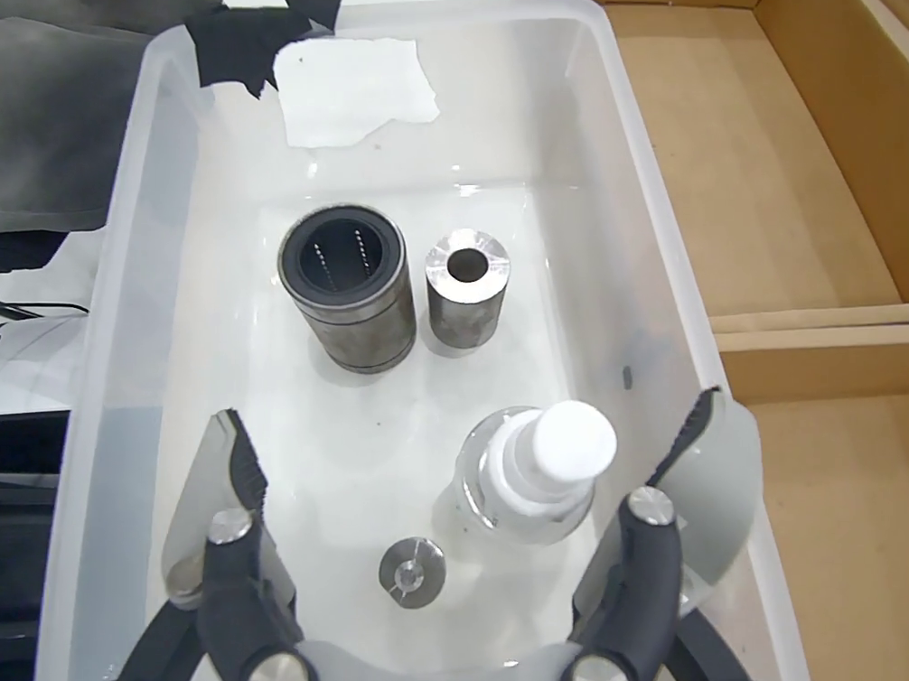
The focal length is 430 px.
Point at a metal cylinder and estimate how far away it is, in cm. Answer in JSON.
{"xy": [467, 268], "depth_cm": 20.0}
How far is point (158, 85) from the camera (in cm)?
16.6
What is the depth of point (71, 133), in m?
0.356
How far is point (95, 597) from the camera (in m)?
0.116
